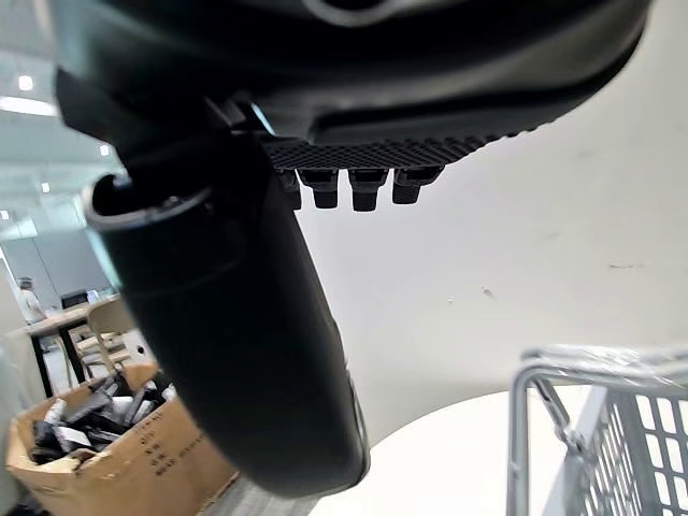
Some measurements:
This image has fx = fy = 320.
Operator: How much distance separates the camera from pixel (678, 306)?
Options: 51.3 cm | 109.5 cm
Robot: 51.3 cm
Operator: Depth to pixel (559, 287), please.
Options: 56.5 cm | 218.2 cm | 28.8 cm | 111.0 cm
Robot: 56.5 cm
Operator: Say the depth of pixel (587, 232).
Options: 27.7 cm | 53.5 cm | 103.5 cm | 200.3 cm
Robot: 53.5 cm
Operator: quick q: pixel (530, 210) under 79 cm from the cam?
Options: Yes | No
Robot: Yes
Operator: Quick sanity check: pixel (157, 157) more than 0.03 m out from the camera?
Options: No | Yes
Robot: Yes
